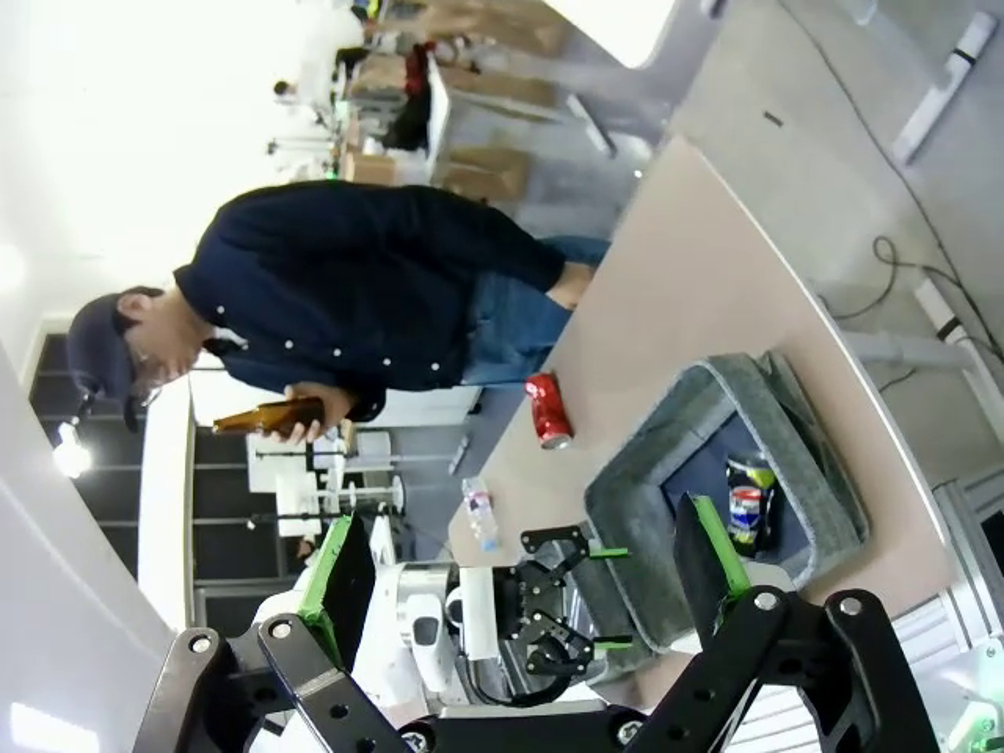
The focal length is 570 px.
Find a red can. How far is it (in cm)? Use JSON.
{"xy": [552, 424], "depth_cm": 90.9}
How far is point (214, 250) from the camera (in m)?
0.90
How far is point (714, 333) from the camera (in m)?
0.62
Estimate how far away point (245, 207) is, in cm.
89.5
